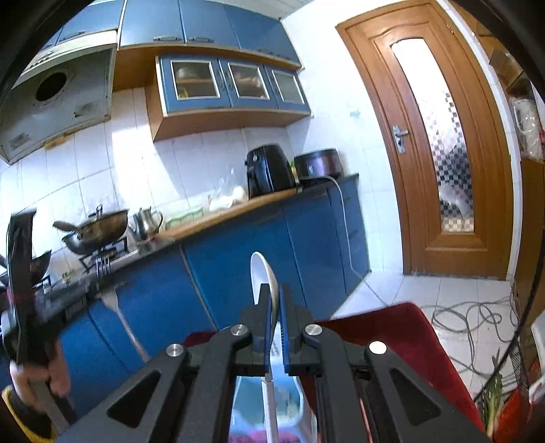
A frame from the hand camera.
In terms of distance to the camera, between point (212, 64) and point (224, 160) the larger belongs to point (224, 160).
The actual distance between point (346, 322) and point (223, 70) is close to 130.6 centimetres.
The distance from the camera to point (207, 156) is 119.4 centimetres.
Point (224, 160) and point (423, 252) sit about 148.5 centimetres from each other.
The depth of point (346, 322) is 38.7 centimetres.
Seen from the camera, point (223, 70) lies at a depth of 89.0 centimetres.
